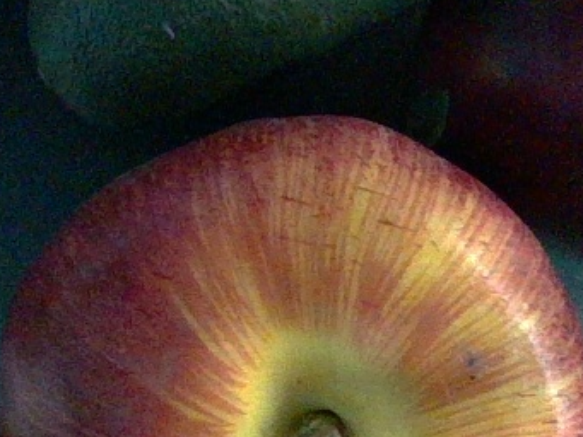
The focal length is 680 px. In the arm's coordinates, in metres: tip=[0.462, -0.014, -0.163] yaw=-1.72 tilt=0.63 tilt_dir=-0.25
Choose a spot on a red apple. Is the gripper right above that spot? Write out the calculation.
Red apple: at (303, 407)
Where the gripper would land: (287, 413)
Gap right in the picture ≈ -0.003 m
Gap up in the picture ≈ 0.005 m
Picture right, in the arm's axes = (cos(yaw), sin(yaw)) = (cos(-1.72), sin(-1.72)) = (-0.149, -0.989)
Picture up, in the arm's axes = (-sin(yaw), cos(yaw)) = (0.989, -0.149)
Move = gap right × picture right + gap up × picture up = -0.003 × (-0.149, -0.989) + 0.005 × (0.989, -0.149) = (0.005, 0.002) m
Goal = tip + move = (0.462, -0.014) + (0.005, 0.002) = (0.467, -0.012) m
Length of the move = √(0.005² + 0.002²) = 0.005 m
Lined up (within 0.02 m)? 0.005 < 0.02, so yes
